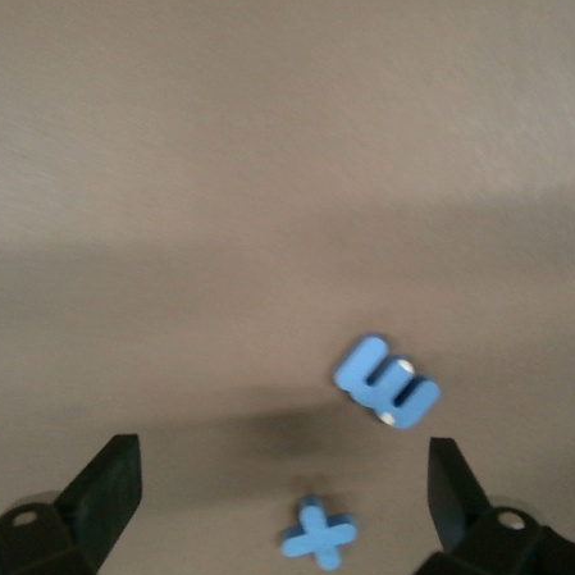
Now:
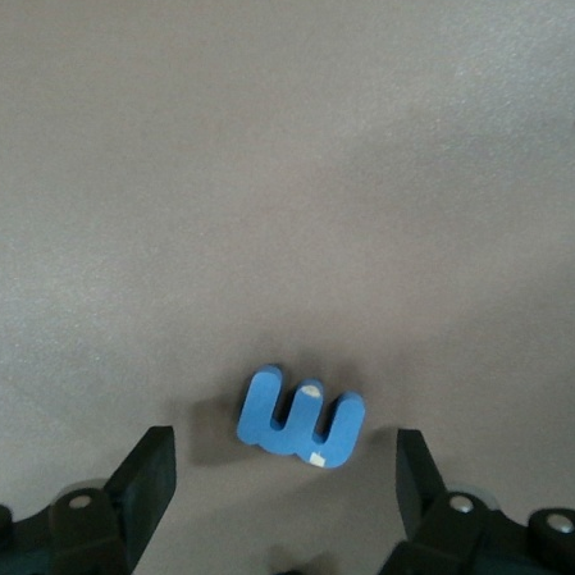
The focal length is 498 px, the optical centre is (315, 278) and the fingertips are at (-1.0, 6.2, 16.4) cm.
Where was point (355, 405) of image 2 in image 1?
[433, 387]
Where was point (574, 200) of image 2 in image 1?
out of view
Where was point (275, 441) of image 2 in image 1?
[362, 393]
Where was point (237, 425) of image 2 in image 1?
[336, 371]
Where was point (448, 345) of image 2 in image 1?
[512, 368]
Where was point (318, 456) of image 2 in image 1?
[390, 416]
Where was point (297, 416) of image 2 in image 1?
[386, 381]
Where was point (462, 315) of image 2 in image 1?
[531, 350]
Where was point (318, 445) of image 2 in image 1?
[393, 407]
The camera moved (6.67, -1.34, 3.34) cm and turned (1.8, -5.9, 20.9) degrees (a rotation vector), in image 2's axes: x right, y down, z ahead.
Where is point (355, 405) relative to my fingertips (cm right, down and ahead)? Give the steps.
In image 1: (433, 387)
Lens distortion: small
With the camera's turn undone = (433, 387) rotated by (-1.8, 5.9, -20.9) degrees = (524, 346)
Shift in x = 524 - 355 = 169 px
Pixels from centre = 524 - 315 = 209 px
Depth = (focal length × move right - pixels from centre × move ahead) / shift = (498 × 6.67 - 209 × 3.34) / 169 = (3321.66 - 698.06) / 169 = 2623.6 / 169 = 15.5 cm
Right of the camera = (x - centre x) × depth / focal length = (355 - 315) × 15.5 / 498 = 1.2 cm
Down from the camera = (y - centre y) × depth / focal length = (405 - 278) × 15.5 / 498 = 4.0 cm
Offset = (right, down, depth) - fingertips = (1.2, 4.0, 15.5) - (-1.0, 6.2, 16.4) = (2.2, -2.2, -0.9) cm
Between the fingers? no
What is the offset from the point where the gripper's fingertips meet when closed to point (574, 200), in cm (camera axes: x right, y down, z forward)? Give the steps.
In image 1: out of view, so can't triangulate
Estimated depth ≈ 15.2 cm
Right of the camera = (x - centre x) × depth / focal length = (574 - 315) × 15.2 / 498 = 7.9 cm
Down from the camera = (y - centre y) × depth / focal length = (200 - 278) × 15.2 / 498 = -2.4 cm
Offset = (right, down, depth) - fingertips = (7.9, -2.4, 15.2) - (-1.0, 6.2, 16.4) = (8.9, -8.6, -1.2) cm
Between the fingers? no
